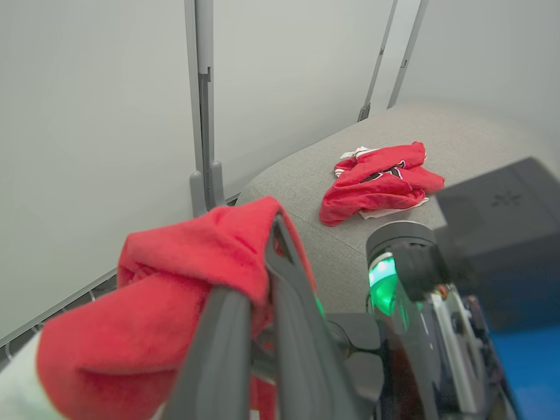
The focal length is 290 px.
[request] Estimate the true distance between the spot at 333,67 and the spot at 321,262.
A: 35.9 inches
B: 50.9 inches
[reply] A
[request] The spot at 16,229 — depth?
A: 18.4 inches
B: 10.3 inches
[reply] A
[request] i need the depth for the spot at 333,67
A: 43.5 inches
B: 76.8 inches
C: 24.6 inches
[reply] A
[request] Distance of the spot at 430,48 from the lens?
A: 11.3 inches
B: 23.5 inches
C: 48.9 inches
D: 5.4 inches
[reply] C
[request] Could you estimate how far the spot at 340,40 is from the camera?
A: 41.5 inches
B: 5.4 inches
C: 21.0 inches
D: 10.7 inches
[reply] A
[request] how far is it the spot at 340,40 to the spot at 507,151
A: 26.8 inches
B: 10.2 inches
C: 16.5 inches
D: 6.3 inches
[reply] A
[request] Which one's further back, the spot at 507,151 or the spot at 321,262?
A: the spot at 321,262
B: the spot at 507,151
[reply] B
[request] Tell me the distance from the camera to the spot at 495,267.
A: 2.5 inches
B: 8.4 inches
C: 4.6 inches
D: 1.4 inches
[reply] A
